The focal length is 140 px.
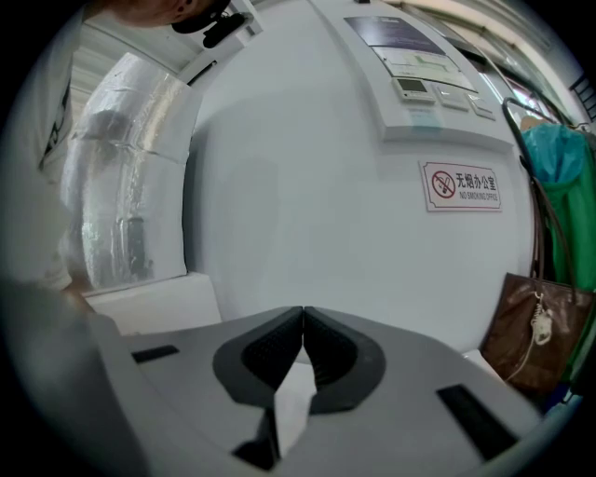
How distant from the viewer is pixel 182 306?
0.872 ft

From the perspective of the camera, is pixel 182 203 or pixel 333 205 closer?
pixel 333 205

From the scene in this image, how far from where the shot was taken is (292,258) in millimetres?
322

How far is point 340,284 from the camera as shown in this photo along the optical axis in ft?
0.95

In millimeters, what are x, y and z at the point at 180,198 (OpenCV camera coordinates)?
(-353, -114, 329)

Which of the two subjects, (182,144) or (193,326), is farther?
(182,144)

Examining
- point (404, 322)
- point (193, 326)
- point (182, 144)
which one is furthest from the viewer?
point (182, 144)

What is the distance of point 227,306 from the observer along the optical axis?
1.269ft

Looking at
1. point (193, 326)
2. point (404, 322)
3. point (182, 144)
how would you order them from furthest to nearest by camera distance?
point (182, 144) → point (193, 326) → point (404, 322)

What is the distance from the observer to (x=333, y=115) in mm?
288

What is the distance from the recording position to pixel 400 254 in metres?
0.25

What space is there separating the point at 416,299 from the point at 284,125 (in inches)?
21.31

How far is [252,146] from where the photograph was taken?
357 mm

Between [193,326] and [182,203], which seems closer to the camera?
[193,326]

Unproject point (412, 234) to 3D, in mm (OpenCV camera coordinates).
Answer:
(228, -7, 245)

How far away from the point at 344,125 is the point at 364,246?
11.60 inches

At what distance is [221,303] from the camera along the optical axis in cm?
39.4

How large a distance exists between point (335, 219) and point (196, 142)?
0.66 m

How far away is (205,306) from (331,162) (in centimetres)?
49.4

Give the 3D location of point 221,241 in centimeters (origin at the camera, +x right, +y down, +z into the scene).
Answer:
(-23.9, 1.2, 38.9)

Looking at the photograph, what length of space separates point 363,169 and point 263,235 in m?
0.28

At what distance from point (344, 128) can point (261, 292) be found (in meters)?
0.47

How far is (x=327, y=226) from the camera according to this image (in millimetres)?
299
